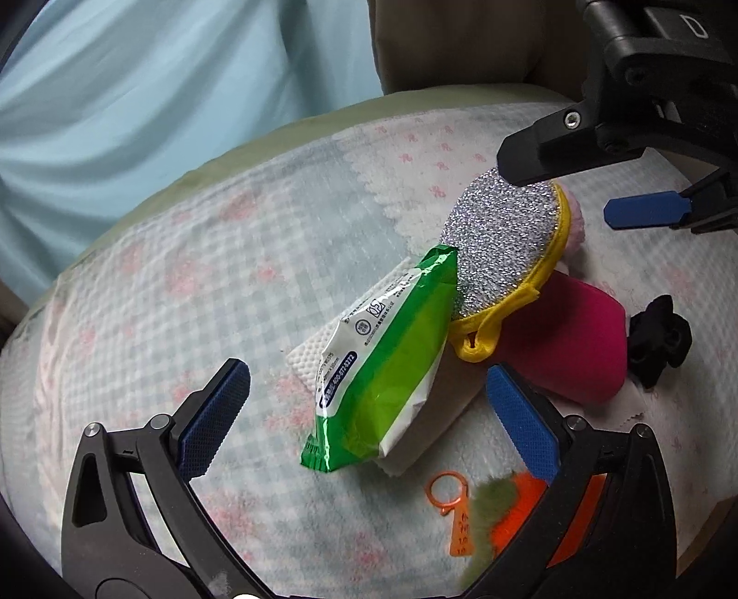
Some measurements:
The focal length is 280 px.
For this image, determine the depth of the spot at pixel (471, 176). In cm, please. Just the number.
24.6

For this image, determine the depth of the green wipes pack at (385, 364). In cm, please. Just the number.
10.7

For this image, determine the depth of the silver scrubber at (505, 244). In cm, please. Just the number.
11.3

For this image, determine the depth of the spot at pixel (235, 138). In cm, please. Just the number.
53.2

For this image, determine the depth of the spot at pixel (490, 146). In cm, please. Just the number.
27.4

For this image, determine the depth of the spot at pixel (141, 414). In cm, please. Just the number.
15.2

